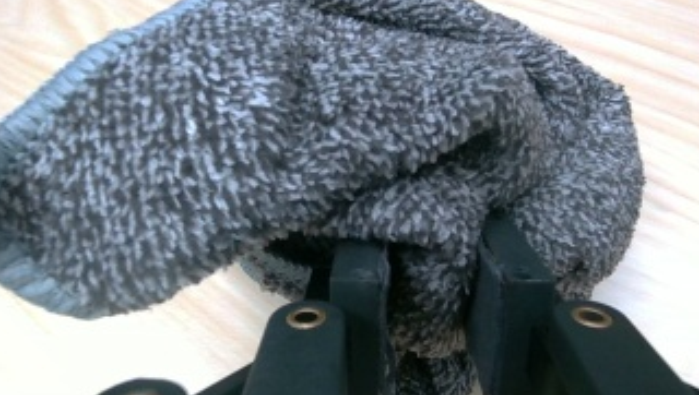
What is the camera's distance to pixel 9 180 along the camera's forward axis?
77mm

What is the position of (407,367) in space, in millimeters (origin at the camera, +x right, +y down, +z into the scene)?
(13, 37, 101)

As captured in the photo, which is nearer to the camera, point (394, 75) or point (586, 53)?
point (394, 75)

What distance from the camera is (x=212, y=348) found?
0.498ft

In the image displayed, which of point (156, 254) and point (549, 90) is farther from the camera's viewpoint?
point (549, 90)

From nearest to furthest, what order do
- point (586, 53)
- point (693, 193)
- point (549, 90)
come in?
point (549, 90) < point (693, 193) < point (586, 53)

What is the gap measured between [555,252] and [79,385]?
14.9 cm

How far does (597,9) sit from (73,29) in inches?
10.11

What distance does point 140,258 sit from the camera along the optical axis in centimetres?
7.5

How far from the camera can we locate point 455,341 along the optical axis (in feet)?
0.299

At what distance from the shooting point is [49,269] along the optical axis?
3.06 inches

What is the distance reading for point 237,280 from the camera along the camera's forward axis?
163mm

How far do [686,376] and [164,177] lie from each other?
0.455ft

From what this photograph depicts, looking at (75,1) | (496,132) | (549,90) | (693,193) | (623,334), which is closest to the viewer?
(623,334)

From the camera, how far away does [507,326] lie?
72 mm

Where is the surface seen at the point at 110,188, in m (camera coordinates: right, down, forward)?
(-0.037, -0.001, 0.076)

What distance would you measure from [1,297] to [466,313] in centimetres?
17.2

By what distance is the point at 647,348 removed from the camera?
60 mm

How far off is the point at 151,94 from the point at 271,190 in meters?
0.024

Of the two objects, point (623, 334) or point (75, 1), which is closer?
point (623, 334)

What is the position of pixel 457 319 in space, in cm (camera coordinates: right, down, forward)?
(2.0, 2.3, 8.8)

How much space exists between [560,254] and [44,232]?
0.090m

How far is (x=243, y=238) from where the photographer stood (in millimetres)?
78
